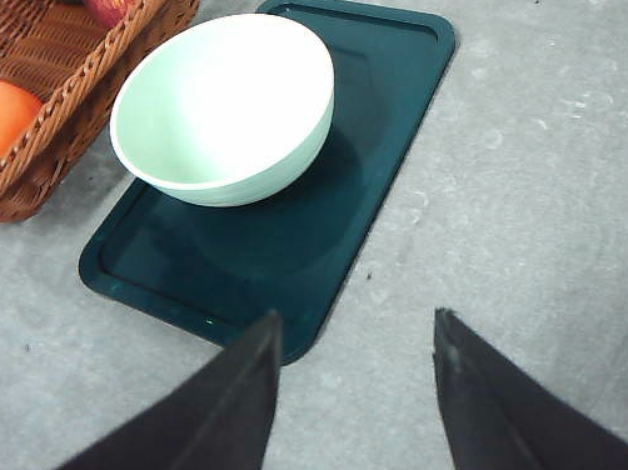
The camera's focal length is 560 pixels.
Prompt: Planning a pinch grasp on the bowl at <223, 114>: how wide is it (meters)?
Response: To fit around the bowl at <223, 114>, the fingers should spread 0.125 meters.

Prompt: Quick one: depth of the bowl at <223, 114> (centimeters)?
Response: Relative to the camera, the bowl at <223, 114> sits at a depth of 37.1 centimeters.

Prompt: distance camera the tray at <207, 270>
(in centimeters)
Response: The tray at <207, 270> sits 33.5 centimeters from the camera.

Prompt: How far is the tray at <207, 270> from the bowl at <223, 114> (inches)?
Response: The bowl at <223, 114> lies at a distance from the tray at <207, 270> of about 4.1 inches.

